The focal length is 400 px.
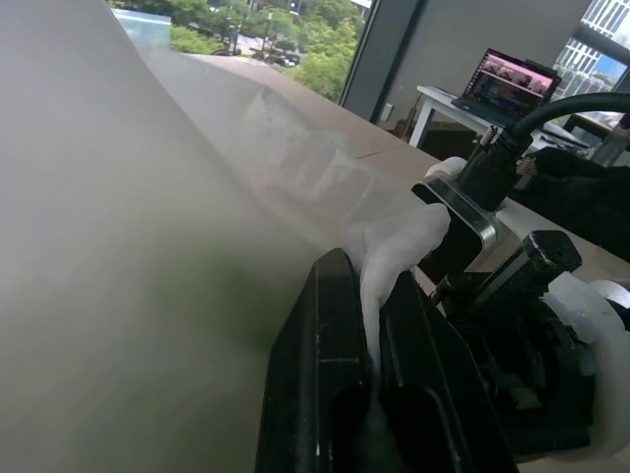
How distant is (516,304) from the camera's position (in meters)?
0.116

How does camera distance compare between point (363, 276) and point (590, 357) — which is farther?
point (590, 357)

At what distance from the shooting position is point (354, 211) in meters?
0.110

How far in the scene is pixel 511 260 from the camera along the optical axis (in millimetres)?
116

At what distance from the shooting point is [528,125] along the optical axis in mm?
126

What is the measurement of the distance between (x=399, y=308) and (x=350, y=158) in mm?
65

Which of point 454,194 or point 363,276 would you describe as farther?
point 454,194

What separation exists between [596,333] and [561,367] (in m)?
0.017

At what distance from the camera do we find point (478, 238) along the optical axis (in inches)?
5.10

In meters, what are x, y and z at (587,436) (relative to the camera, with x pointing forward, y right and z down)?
(0.110, 0.076, 0.056)

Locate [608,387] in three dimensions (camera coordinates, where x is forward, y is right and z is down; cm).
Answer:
(10.9, 8.1, 4.2)

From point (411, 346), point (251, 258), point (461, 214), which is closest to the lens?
point (411, 346)

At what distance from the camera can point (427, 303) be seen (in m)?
0.068

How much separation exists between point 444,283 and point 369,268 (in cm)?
5.9

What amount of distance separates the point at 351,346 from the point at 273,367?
0.013 meters

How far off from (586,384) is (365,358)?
0.088 m

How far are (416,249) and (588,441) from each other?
84 millimetres

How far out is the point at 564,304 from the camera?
0.118m

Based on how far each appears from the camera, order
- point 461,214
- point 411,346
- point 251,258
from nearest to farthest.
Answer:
point 411,346 < point 251,258 < point 461,214

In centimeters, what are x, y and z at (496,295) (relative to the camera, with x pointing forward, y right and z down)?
(11.8, 5.4, 1.7)

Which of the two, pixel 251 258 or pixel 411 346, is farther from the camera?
pixel 251 258

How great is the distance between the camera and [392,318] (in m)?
0.065

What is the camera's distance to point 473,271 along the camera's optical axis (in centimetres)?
13.6
